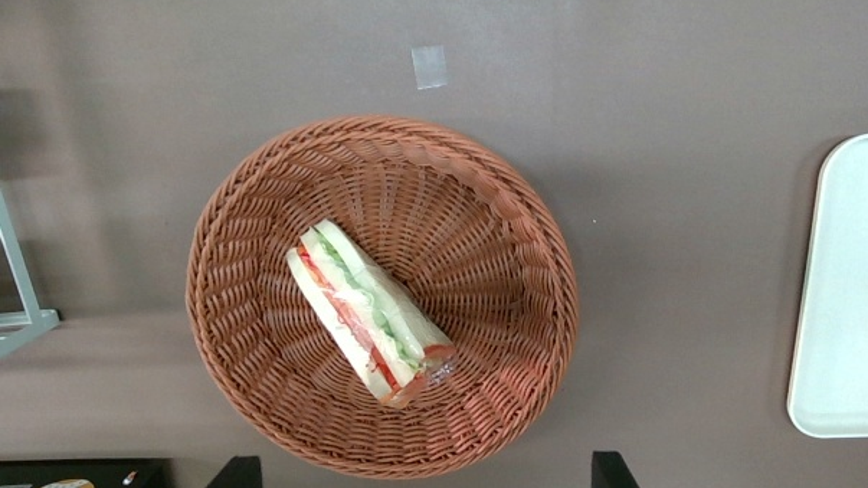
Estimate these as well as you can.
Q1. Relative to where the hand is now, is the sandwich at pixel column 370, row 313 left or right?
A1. Looks like left.

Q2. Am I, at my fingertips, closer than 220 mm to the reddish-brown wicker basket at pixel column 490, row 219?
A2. No

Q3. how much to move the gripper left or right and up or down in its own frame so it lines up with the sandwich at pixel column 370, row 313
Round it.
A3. Go 0.05 m left and 0.02 m down.

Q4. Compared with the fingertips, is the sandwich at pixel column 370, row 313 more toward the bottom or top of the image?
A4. The sandwich at pixel column 370, row 313 is closer to the top edge than the fingertips.

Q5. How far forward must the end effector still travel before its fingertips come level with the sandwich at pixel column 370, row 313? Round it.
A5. Approx. 0.21 m.

